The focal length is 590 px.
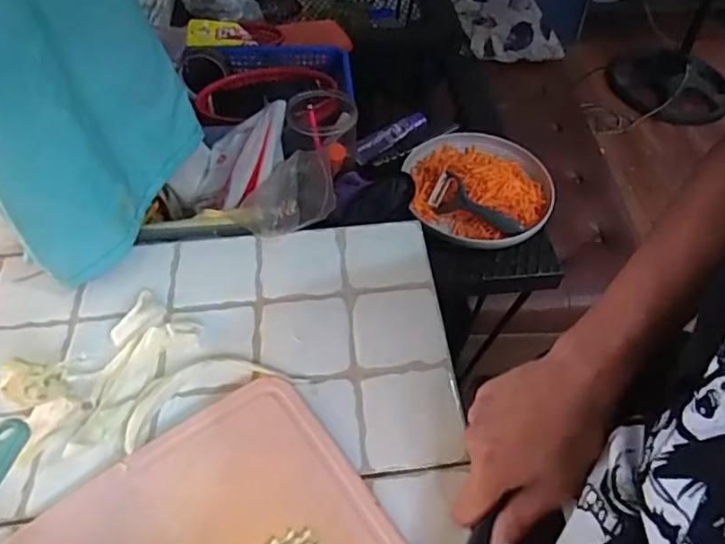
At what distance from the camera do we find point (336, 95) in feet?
2.624

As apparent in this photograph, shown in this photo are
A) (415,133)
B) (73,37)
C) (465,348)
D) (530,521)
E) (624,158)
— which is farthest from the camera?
(624,158)

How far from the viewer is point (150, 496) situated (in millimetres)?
457

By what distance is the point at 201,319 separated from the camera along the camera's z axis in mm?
551

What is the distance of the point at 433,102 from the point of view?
1.182 metres

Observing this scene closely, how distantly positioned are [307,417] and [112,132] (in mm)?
306

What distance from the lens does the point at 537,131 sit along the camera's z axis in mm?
1444

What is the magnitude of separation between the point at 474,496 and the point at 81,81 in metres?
0.442

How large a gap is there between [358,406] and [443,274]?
34.1cm

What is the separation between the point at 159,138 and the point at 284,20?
66.6cm

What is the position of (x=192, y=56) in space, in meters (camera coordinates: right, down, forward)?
(-0.273, -0.349, 0.931)

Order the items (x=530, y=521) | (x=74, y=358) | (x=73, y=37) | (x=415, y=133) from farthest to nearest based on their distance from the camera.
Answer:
(x=415, y=133), (x=74, y=358), (x=73, y=37), (x=530, y=521)

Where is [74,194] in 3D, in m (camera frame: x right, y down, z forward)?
(-0.242, -0.068, 0.509)

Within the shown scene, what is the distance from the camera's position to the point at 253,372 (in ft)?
1.702

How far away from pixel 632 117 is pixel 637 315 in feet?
7.092

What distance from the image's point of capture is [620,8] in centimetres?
246.1

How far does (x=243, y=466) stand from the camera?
46.9cm

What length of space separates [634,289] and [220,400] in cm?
32.9

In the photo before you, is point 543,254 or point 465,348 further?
point 465,348

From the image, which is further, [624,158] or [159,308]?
[624,158]

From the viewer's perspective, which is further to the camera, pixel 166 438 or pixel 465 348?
pixel 465 348

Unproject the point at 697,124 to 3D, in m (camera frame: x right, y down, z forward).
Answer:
(1.286, -0.567, 2.170)

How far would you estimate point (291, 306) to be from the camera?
56.4 cm
